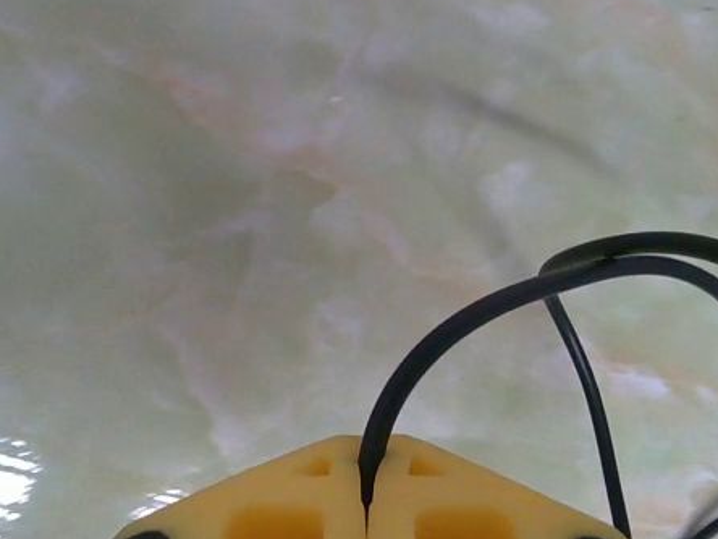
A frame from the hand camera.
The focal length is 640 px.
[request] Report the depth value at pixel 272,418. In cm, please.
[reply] Somewhere near 14.2 cm.
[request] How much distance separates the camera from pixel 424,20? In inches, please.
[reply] 5.7 in or so.
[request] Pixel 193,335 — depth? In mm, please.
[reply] The depth is 137 mm.
